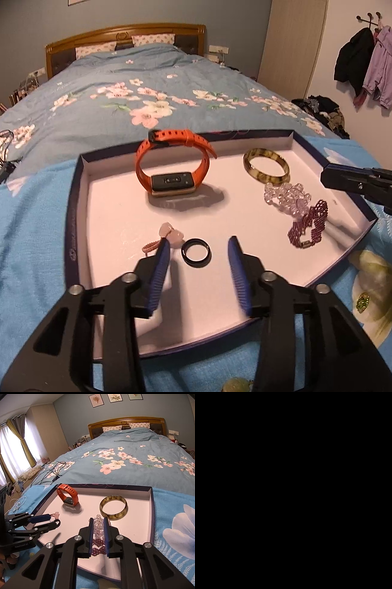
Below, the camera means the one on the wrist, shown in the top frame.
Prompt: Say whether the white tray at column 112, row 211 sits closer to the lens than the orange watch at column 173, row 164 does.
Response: Yes

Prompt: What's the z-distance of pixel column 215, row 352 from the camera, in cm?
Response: 9.0 cm

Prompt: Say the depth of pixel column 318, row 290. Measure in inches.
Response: 2.4 in

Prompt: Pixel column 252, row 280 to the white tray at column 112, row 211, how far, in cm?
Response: 13.4 cm

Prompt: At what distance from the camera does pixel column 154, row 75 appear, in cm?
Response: 84.2 cm

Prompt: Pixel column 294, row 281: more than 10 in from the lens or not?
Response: No

